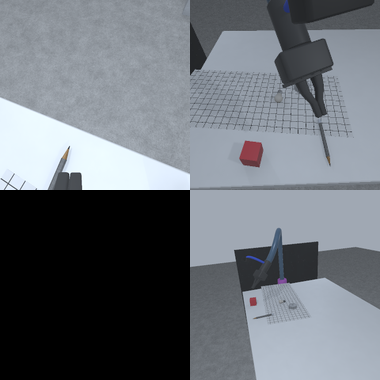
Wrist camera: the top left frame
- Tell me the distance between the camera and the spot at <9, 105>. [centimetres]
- Depth: 37.4 cm.
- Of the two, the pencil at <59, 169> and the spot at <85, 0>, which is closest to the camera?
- the pencil at <59, 169>
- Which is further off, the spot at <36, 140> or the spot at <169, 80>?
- Probably the spot at <169, 80>.
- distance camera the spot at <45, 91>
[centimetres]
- 107.6 cm from the camera.
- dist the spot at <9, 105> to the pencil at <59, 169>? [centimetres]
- ~16.2 cm
